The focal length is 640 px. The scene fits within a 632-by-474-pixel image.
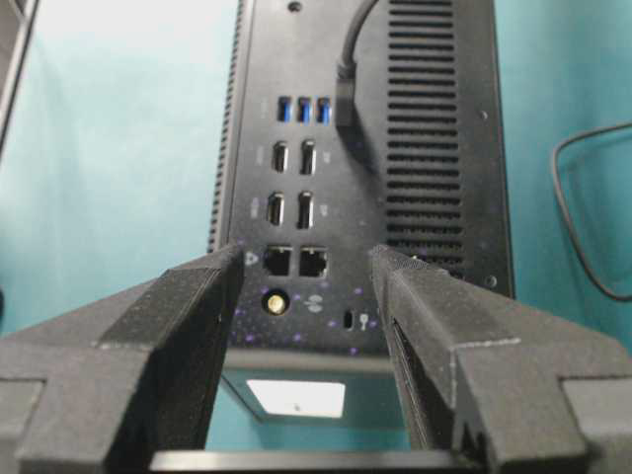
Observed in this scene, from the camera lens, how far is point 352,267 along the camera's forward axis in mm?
256

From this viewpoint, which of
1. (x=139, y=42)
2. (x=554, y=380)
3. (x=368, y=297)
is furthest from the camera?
(x=139, y=42)

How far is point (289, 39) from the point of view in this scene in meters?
0.298

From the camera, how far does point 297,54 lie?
294 millimetres

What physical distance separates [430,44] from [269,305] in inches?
5.58

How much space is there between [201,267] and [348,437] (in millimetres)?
301

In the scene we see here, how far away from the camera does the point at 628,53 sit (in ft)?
1.706

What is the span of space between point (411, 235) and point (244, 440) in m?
0.218

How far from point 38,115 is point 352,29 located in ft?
1.216

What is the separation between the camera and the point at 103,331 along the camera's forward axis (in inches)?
3.65

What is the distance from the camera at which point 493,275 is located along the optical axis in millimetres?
253

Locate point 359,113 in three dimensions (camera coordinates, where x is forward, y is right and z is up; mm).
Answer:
(281, 21, 59)

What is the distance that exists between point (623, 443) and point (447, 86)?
235 mm

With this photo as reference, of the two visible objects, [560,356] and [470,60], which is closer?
[560,356]

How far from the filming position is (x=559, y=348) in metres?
0.086

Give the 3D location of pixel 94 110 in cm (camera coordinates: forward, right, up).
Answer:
(51.6, -17.5, 11.1)

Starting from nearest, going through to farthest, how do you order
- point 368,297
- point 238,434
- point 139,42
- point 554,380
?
point 554,380 < point 368,297 < point 238,434 < point 139,42

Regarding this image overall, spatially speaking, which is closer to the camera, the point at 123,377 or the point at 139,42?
the point at 123,377

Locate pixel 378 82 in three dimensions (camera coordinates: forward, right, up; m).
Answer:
(0.287, 0.030, 0.074)

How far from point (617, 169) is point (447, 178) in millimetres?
278

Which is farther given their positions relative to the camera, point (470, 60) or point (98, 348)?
point (470, 60)

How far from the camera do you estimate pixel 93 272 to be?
1.538 feet

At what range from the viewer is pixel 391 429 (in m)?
0.398
